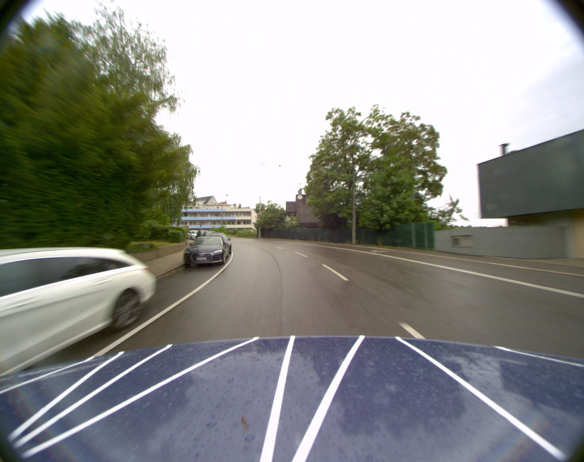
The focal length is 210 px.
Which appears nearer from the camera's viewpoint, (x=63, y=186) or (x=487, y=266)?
(x=63, y=186)

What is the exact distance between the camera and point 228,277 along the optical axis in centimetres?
773

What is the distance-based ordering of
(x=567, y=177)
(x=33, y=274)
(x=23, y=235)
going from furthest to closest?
(x=567, y=177), (x=23, y=235), (x=33, y=274)

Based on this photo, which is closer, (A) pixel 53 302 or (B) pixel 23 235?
(A) pixel 53 302

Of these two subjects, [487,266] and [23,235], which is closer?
[23,235]

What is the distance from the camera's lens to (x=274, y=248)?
19.5m

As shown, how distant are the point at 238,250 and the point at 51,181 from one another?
41.9 feet

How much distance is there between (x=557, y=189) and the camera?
382 inches

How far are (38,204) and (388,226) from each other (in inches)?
684

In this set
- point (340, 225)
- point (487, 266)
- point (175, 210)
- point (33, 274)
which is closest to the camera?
point (33, 274)

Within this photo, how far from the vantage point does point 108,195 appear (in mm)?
6993

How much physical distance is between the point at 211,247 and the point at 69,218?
4957 millimetres

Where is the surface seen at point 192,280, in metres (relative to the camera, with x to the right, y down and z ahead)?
(-3.67, 1.72, 7.48)

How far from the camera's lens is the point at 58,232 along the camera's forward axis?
587cm

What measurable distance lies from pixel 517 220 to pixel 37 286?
62.2ft

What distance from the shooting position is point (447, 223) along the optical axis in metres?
18.8

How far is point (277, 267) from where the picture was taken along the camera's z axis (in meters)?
9.56

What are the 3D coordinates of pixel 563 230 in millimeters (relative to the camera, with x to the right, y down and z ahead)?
(13184, -153, 9987)

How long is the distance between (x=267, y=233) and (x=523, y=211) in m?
34.5

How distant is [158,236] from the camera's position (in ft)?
55.2

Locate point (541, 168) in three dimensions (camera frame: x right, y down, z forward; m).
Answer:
(12.36, -3.20, 10.22)

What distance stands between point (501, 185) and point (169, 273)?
1783 cm

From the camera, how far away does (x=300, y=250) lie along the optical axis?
17.3m
